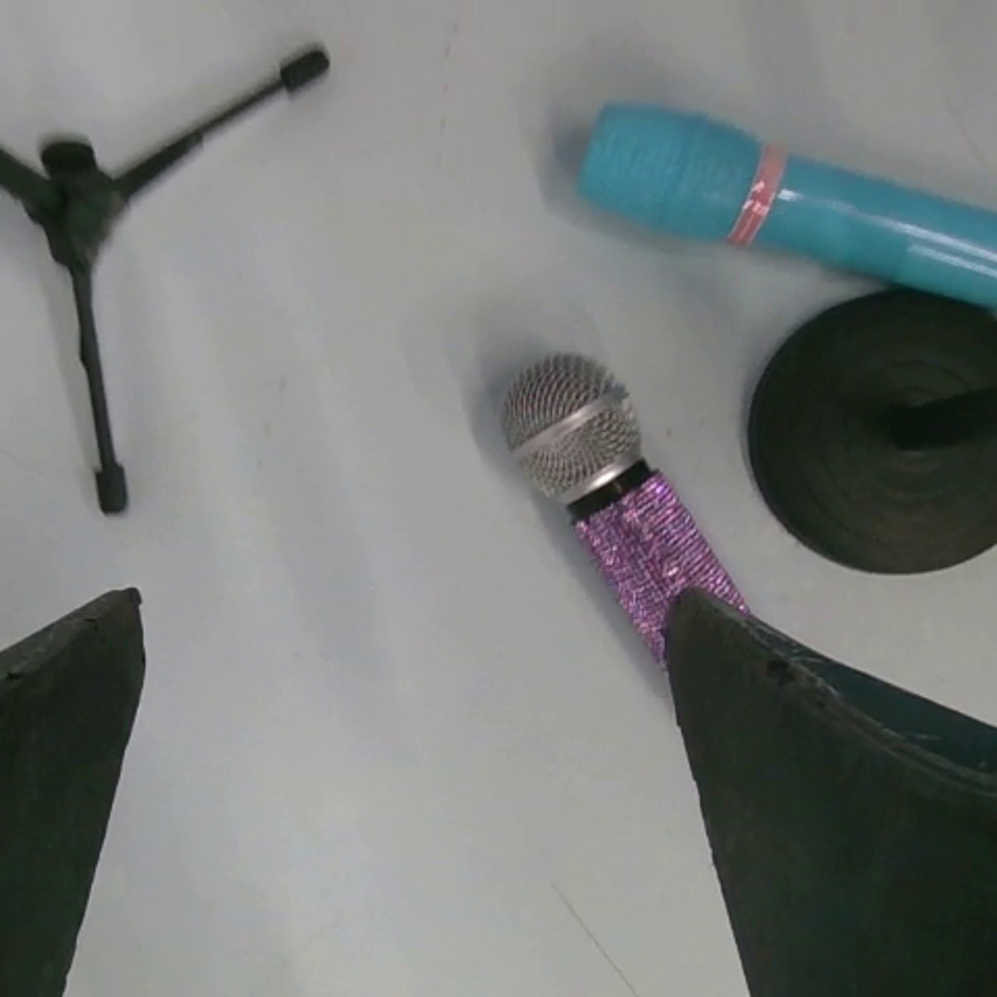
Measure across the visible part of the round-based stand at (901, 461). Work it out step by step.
Actual size ≈ 10.6 cm
Opposite edges: (865, 297), (926, 569)
Size in the image = √((926 - 865)² + (569 - 297)²) = 279 px
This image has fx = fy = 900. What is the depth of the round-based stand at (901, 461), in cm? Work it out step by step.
Distance from the camera = focal length × actual size / size in the image = 900 × 10.6 / 279 = 34.2 cm
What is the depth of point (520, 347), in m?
0.372
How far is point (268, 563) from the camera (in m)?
0.385
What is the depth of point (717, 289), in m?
0.362
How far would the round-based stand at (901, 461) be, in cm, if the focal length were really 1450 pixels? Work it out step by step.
Distance from the camera = focal length × actual size / size in the image = 1450 × 10.6 / 279 = 55.1 cm
